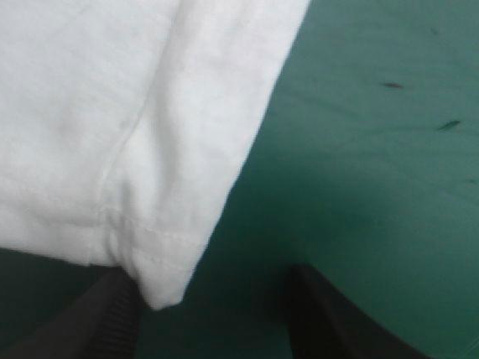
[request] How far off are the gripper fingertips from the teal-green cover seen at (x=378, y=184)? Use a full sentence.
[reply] Distance from the claw tips to the teal-green cover seen at (x=378, y=184) is estimated at 5.5 cm.
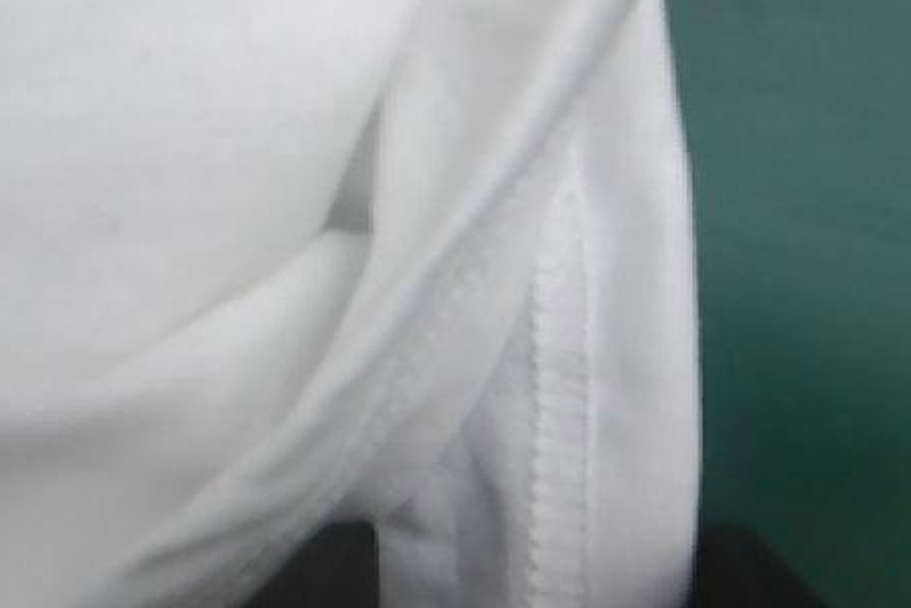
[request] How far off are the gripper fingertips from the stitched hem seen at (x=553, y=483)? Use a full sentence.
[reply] Distance from the claw tips to the stitched hem seen at (x=553, y=483) is estimated at 2.1 cm.
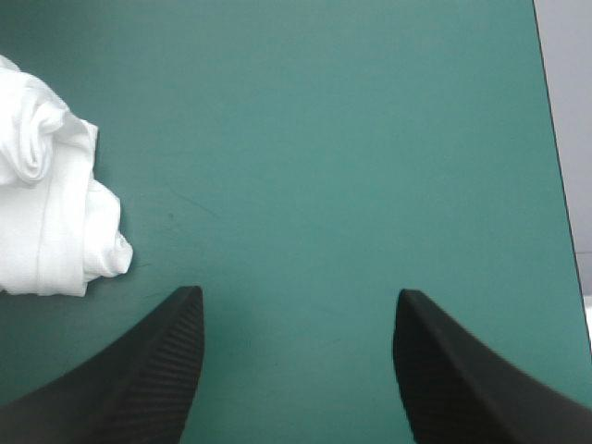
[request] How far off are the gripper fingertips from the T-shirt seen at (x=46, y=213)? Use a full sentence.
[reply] Distance from the claw tips to the T-shirt seen at (x=46, y=213) is estimated at 24.6 cm.
